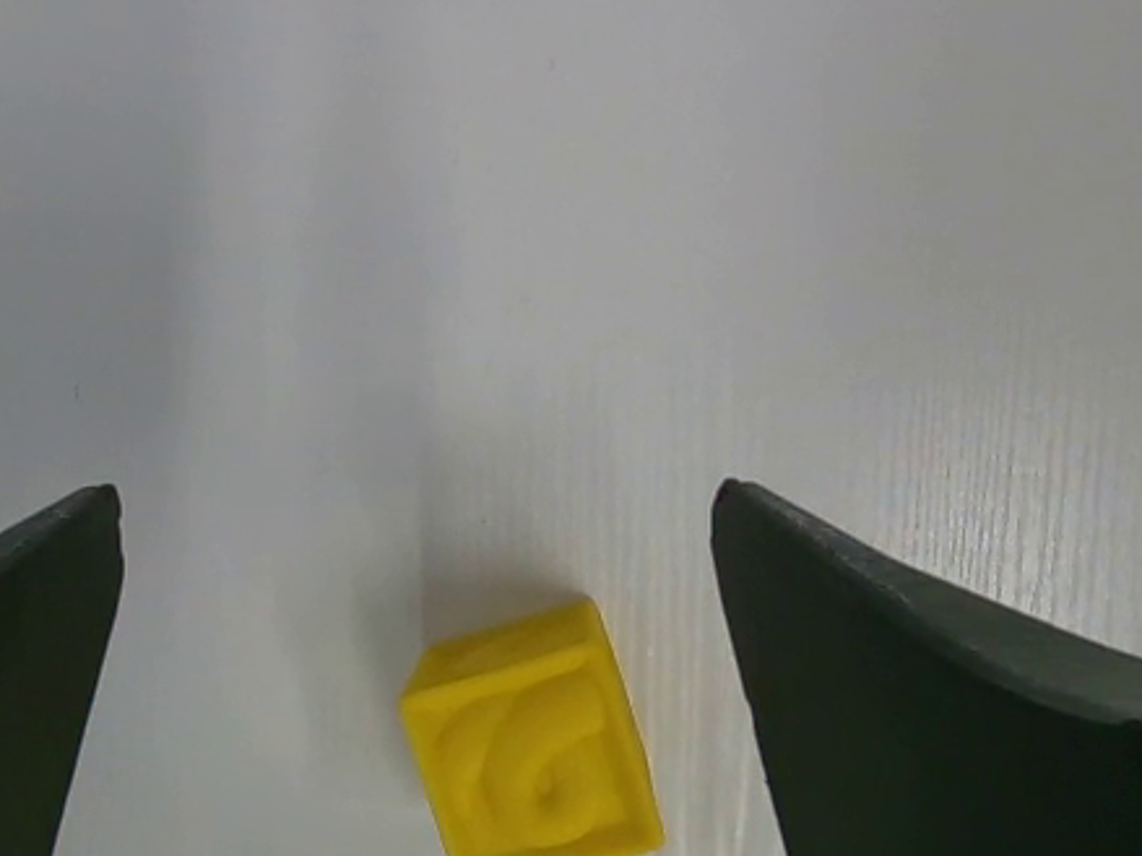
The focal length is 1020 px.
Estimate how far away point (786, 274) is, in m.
0.293
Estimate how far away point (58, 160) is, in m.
0.326
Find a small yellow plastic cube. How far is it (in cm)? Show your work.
Position in the image: (534, 779)
Edge pixels: (425, 785), (635, 718)
Span in the image = √((635 − 425)² + (785 − 718)²) = 220 px
Physical span ≈ 5.5 cm
Depth = focal length × physical span ÷ span in the image = 1020 × 5.5 ÷ 220 = 25.5 cm
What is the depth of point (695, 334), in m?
0.297
